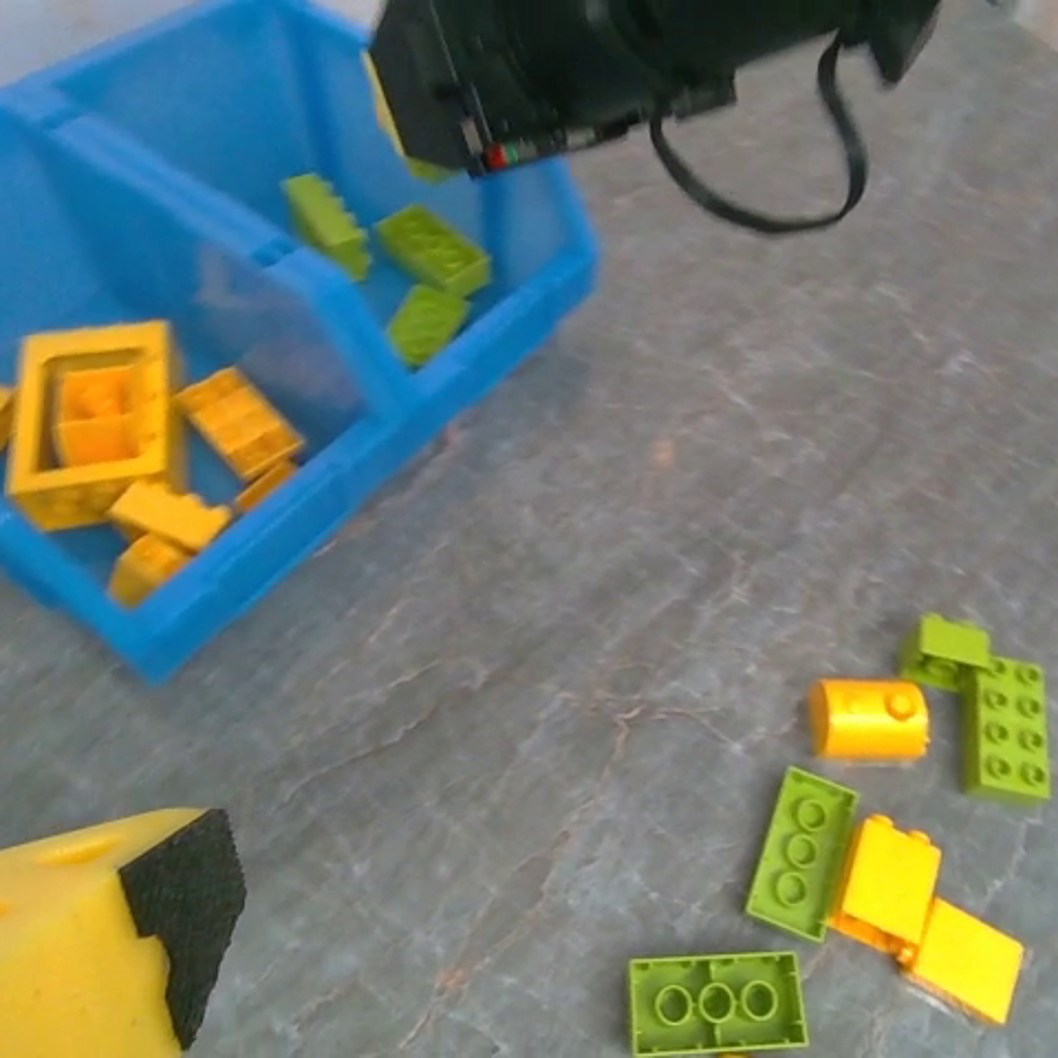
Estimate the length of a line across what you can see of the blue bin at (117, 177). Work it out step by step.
Real size ≈ 25.0 cm
Edges: (20, 81), (382, 481)
Size in pixels = √((382 − 20)² + (481 − 81)²) = 539 px
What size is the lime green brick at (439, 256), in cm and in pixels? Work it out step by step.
Real size ≈ 7.1 cm
Edges: (386, 218), (483, 288)
Size in pixels = √((483 − 386)² + (288 − 218)²) = 120 px
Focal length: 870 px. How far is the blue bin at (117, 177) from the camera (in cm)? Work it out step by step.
Depth = focal length × real size / size in pixels = 870 × 25.0 / 539 = 40.4 cm
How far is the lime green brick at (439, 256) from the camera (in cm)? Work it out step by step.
Depth = focal length × real size / size in pixels = 870 × 7.1 / 120 = 51.5 cm
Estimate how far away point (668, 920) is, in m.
0.35
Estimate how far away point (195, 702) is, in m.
0.37
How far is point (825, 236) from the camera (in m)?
0.59
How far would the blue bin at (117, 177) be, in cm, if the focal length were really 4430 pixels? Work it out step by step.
Depth = focal length × real size / size in pixels = 4430 × 25.0 / 539 = 205.5 cm
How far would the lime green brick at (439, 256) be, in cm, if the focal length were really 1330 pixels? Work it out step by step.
Depth = focal length × real size / size in pixels = 1330 × 7.1 / 120 = 78.7 cm
